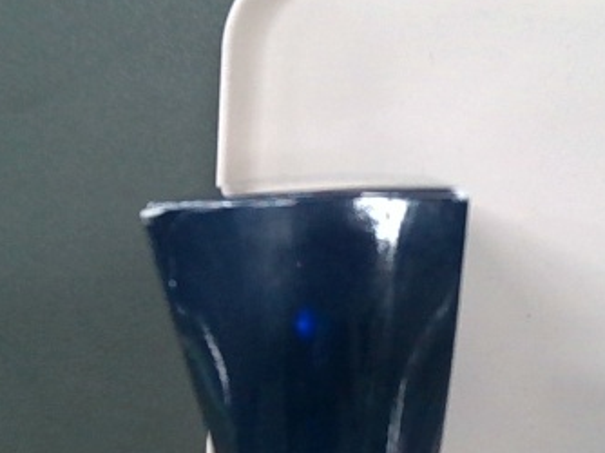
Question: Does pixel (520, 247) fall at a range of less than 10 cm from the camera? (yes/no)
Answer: no

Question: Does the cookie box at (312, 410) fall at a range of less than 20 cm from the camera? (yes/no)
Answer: yes

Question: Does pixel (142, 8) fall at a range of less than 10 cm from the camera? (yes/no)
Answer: no

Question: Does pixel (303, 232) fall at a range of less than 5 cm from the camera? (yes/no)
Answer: no

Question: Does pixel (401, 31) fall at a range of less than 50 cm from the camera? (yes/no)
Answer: yes

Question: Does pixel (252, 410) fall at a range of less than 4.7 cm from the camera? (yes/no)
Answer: no

